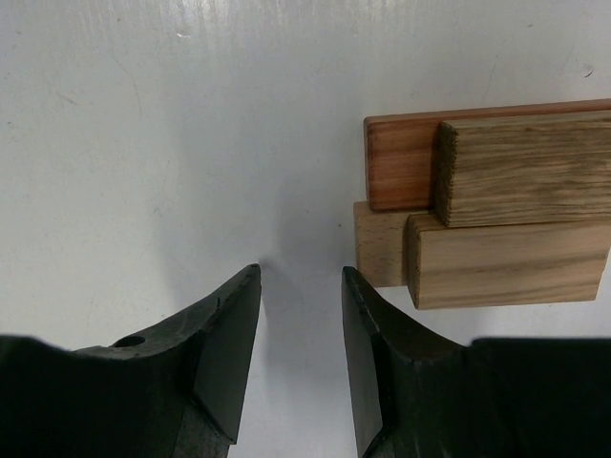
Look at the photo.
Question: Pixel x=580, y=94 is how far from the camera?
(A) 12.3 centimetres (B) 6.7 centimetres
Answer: A

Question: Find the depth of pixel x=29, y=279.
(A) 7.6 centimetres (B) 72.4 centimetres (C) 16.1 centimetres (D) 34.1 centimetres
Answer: C

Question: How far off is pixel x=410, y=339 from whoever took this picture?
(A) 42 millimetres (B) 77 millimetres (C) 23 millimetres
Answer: B

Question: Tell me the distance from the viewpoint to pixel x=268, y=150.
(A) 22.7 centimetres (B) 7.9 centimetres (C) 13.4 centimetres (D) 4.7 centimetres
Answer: C

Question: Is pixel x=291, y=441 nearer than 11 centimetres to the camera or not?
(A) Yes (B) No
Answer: B

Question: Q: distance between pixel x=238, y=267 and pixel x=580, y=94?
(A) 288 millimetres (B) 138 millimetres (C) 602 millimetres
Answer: B

